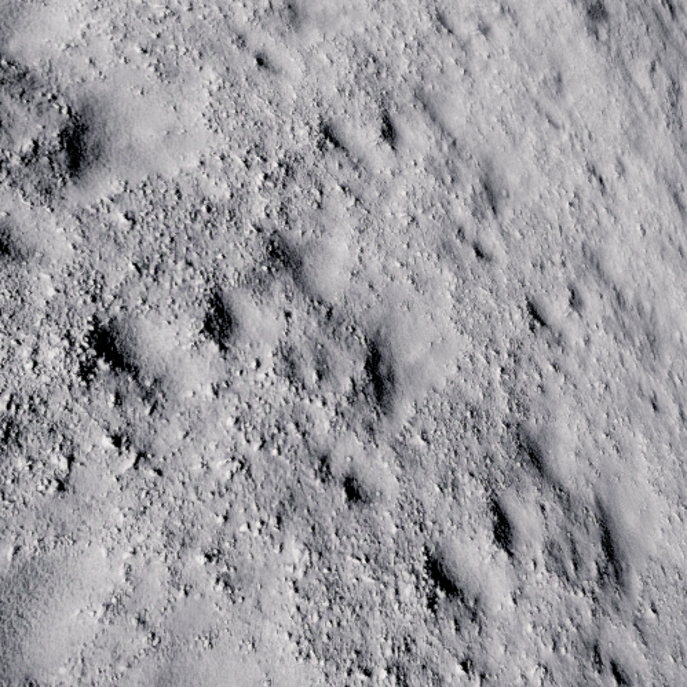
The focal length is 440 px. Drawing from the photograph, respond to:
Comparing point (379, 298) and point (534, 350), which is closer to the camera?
point (379, 298)

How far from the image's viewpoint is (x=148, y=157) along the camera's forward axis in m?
5.17

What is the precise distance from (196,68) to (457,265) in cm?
435

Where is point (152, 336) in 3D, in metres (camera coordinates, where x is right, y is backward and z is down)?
(-1.87, -4.49, -0.07)

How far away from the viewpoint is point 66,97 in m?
5.04

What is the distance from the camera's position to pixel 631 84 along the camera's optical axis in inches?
412

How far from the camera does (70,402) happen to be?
404 centimetres

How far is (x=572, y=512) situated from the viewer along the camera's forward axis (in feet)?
19.0

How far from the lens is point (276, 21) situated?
658 cm

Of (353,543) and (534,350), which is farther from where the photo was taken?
(534,350)

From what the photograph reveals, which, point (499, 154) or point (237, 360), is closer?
point (237, 360)

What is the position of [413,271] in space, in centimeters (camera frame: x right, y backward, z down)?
(100, -608, -100)

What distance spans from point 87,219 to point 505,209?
6.07 m

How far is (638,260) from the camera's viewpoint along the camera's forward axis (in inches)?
331

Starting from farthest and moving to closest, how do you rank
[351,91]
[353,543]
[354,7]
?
[354,7] > [351,91] > [353,543]

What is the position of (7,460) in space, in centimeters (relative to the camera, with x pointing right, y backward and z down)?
(-267, -374, 94)

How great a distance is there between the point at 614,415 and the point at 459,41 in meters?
7.31

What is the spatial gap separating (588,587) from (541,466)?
1562 mm

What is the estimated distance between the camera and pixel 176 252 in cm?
490

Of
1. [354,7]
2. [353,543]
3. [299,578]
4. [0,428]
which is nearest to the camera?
[0,428]

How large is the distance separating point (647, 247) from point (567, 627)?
24.3 feet

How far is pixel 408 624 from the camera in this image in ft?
14.6

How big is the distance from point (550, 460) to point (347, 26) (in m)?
7.43
